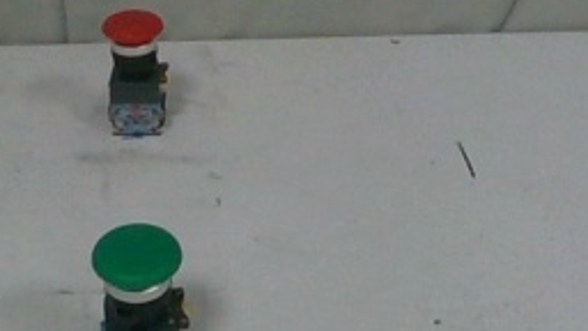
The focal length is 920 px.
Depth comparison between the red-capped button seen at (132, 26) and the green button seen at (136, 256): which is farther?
red-capped button
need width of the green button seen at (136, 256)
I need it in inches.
1.4
